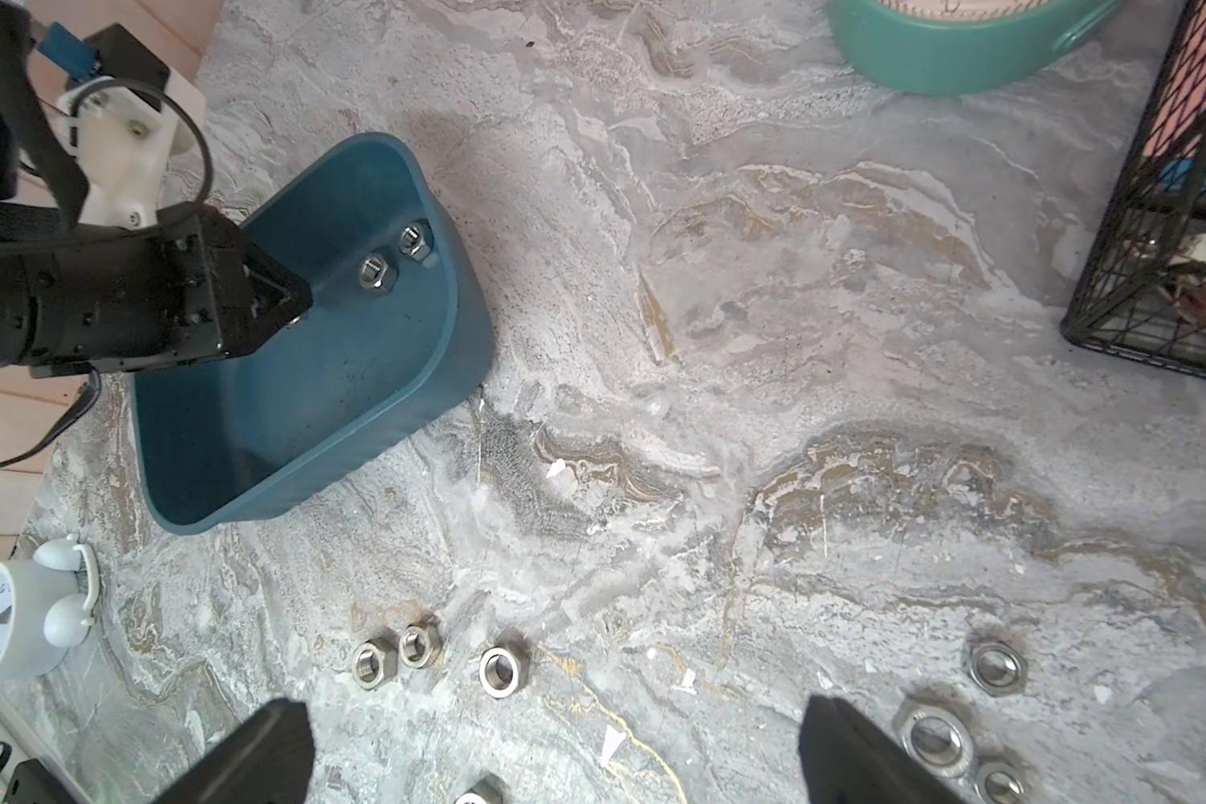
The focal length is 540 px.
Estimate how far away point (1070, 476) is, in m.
0.222
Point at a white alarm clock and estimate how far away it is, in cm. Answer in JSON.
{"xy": [26, 604], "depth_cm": 41.2}
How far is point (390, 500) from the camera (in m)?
0.348
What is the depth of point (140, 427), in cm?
34.3
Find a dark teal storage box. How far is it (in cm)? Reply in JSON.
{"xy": [256, 427], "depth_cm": 40.0}
